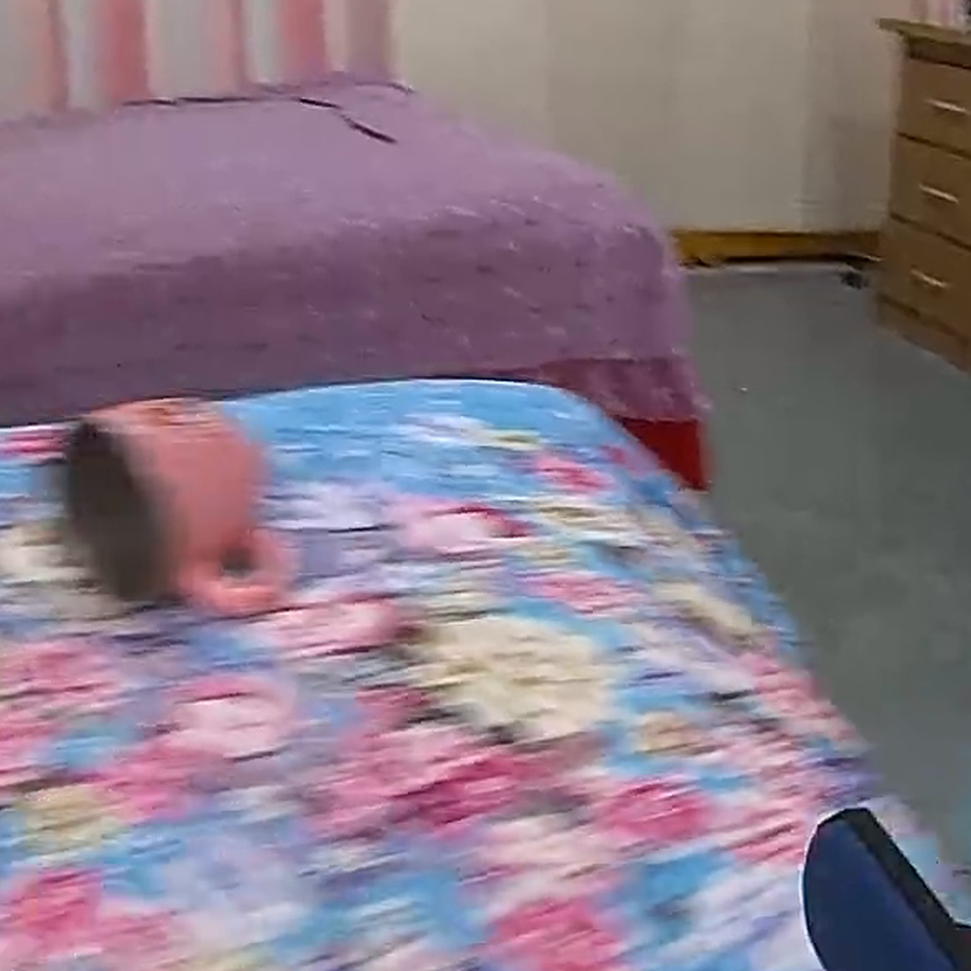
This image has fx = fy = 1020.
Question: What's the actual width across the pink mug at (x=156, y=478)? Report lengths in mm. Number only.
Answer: 81

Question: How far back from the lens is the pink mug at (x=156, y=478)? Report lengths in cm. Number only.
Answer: 37

